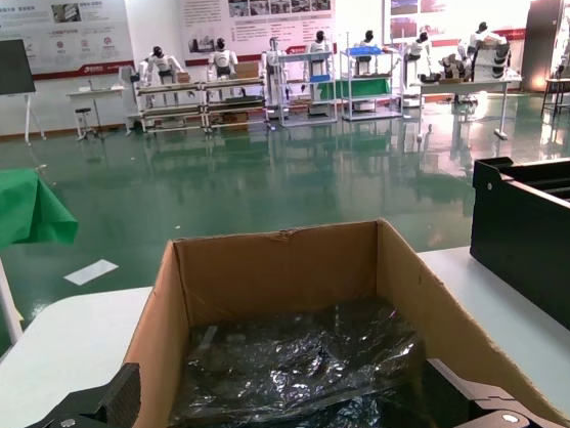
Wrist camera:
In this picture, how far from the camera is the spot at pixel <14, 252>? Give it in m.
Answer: 2.962 m
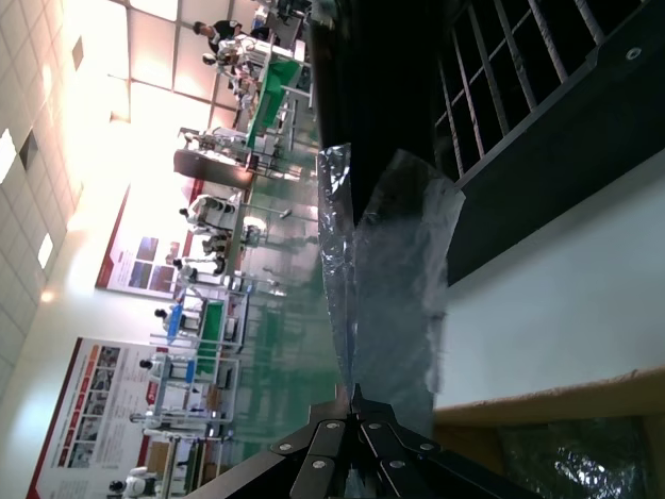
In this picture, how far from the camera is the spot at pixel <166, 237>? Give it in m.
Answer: 8.099 m
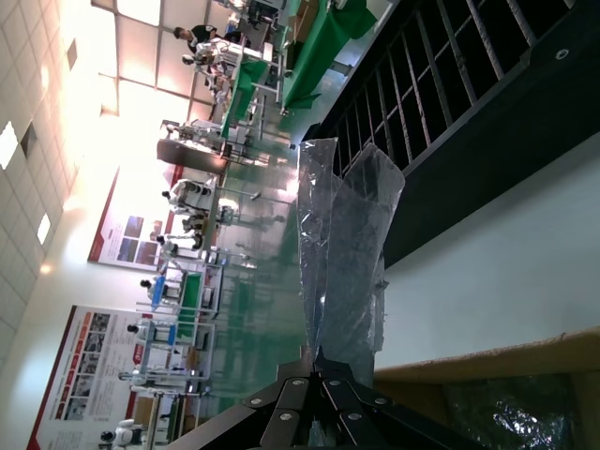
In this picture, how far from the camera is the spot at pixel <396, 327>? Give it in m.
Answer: 0.661 m
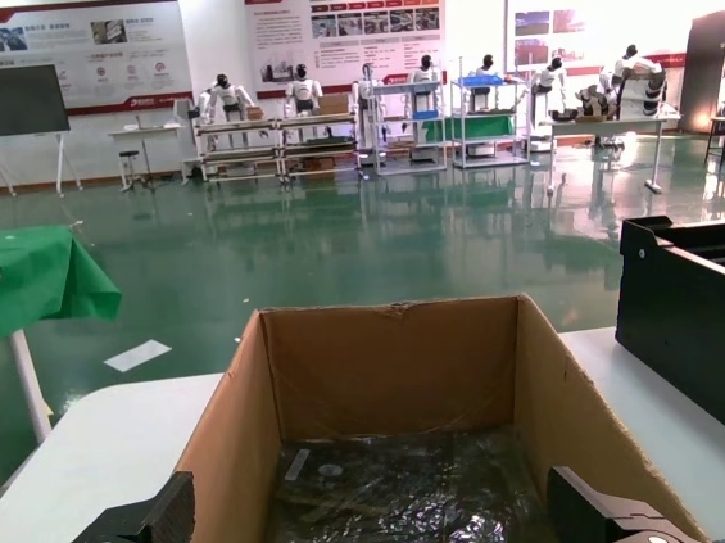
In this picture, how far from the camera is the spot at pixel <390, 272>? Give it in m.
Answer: 3.496 m
